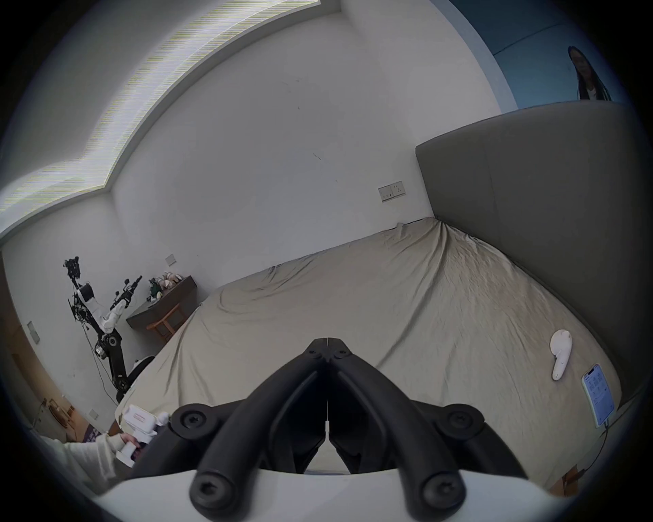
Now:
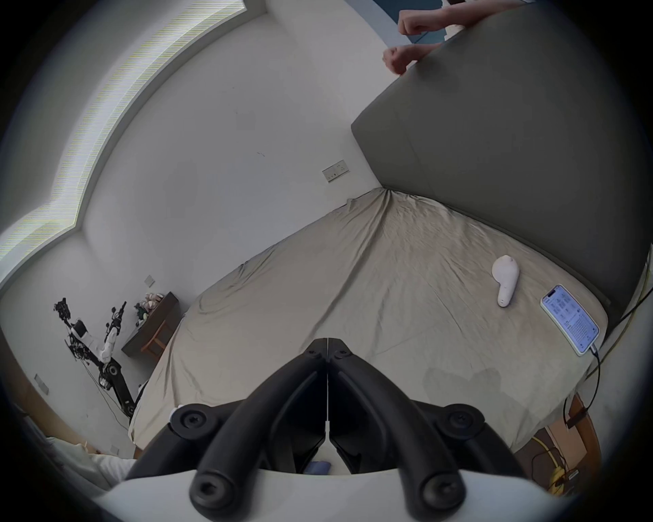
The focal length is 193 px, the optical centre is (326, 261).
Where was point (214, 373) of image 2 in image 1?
[232, 390]
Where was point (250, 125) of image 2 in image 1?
[311, 124]
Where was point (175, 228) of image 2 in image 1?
[209, 213]
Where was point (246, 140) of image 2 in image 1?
[304, 138]
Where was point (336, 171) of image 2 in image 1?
[392, 191]
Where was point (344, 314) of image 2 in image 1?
[405, 363]
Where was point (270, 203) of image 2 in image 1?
[318, 210]
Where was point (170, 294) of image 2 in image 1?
[190, 278]
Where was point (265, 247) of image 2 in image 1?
[302, 255]
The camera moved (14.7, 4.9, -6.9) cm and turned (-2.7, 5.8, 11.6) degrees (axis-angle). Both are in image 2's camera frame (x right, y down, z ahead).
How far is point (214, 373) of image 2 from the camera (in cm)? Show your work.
Same point in image 1: (232, 390)
Lens distortion: too large to triangulate
Depth ≈ 56.7 cm
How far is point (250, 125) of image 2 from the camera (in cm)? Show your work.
Same point in image 1: (311, 124)
Lens distortion: too large to triangulate
Depth ≈ 107.5 cm
